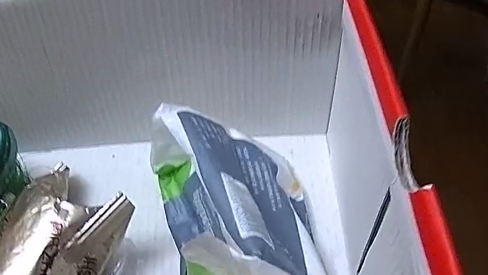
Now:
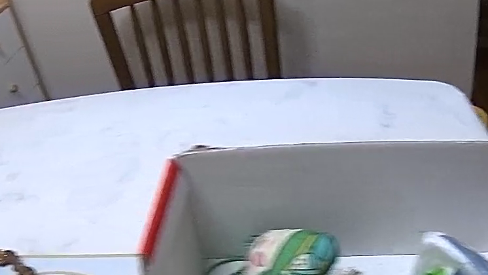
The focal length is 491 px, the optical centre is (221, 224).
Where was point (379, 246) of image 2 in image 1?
[120, 133]
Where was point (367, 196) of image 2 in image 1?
[75, 65]
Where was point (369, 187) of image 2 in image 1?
[73, 52]
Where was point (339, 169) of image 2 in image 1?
[28, 32]
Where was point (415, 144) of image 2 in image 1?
out of view
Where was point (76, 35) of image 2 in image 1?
out of view
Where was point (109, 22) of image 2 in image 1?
out of view
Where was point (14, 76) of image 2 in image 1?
out of view
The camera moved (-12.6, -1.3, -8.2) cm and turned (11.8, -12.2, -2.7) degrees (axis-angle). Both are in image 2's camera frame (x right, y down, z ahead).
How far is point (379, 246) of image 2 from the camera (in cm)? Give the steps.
In image 1: (120, 133)
Lens distortion: too large to triangulate
Depth ~ 37.6 cm
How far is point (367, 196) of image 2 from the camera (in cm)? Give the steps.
In image 1: (75, 65)
Lens distortion: too large to triangulate
Depth ~ 34.4 cm
